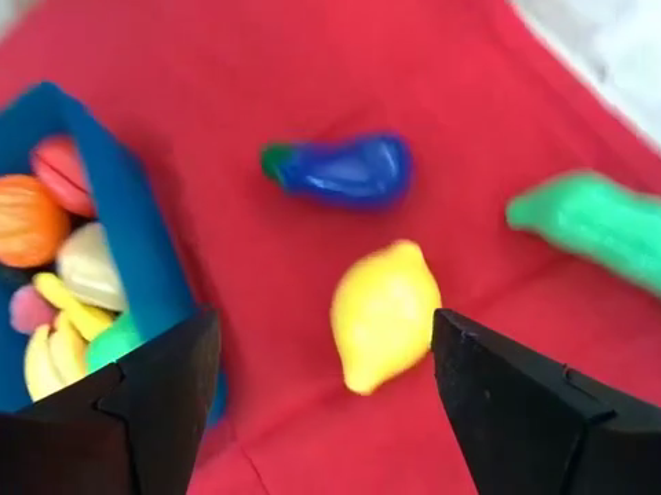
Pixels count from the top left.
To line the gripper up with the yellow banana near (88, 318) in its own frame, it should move 11.4 centimeters left and 5.5 centimeters down.
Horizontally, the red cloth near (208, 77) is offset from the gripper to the left.
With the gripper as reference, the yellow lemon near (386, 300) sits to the right.
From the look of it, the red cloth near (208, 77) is 25.9 centimeters from the camera.
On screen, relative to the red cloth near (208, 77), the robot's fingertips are lower.
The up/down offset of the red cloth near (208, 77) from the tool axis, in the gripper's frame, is 6.3 centimeters up.
